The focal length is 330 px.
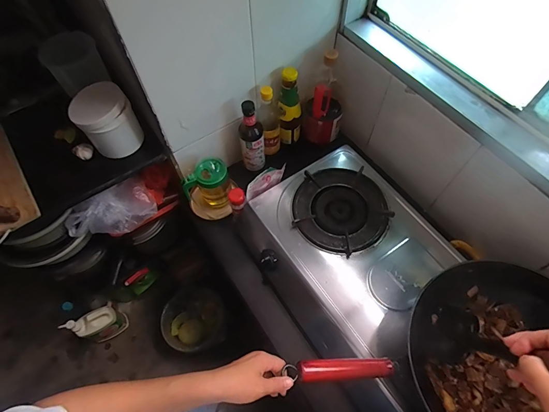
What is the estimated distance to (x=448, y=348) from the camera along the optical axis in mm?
575

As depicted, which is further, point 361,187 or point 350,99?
point 350,99

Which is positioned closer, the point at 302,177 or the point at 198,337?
the point at 302,177

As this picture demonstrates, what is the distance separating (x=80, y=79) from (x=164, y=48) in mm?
408

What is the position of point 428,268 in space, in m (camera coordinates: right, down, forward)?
(0.341, 0.139, 0.738)

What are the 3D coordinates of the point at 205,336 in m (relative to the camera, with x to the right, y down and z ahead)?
(-0.276, 0.517, 1.321)

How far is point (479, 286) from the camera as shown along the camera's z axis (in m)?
0.659

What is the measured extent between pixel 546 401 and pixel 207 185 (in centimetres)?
73.5

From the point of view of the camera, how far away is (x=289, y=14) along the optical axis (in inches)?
29.08

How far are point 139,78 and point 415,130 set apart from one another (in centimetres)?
67.5

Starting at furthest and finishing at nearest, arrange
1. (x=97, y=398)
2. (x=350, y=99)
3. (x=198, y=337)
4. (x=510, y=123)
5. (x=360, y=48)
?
(x=198, y=337)
(x=350, y=99)
(x=360, y=48)
(x=510, y=123)
(x=97, y=398)

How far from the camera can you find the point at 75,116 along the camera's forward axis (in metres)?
0.747

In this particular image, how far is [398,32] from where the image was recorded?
0.814 m

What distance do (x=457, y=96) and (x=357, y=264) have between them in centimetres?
41.6

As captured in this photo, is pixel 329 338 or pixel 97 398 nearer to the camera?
pixel 97 398

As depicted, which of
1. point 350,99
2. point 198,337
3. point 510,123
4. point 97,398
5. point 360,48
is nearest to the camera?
point 97,398

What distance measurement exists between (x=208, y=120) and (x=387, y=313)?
2.029 ft

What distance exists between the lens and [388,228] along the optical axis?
0.783 meters

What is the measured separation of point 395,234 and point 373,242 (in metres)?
0.055

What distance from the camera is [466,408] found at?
57.9 cm

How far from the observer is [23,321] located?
1460 millimetres

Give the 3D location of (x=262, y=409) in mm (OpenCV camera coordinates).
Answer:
(-44, 746, 1221)

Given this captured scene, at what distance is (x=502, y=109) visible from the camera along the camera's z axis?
681mm
